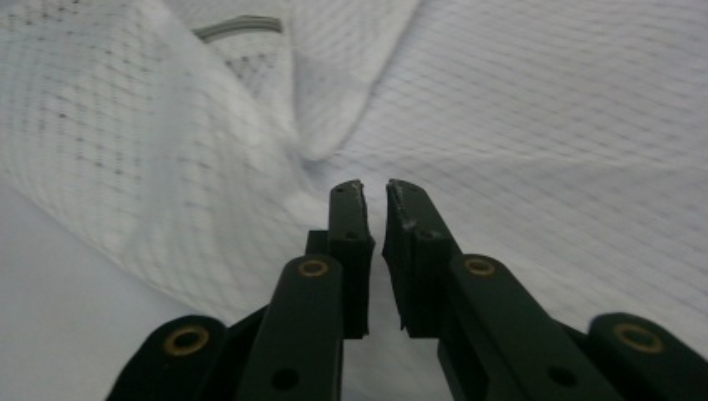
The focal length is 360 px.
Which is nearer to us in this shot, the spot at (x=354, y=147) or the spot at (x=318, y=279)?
Going with the spot at (x=318, y=279).
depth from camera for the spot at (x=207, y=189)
Looks like 136 millimeters.
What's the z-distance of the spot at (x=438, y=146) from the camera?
The spot at (x=438, y=146) sits about 142 millimeters away.
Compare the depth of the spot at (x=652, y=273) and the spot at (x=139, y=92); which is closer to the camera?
The spot at (x=652, y=273).
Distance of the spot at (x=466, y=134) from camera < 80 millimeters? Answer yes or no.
No.
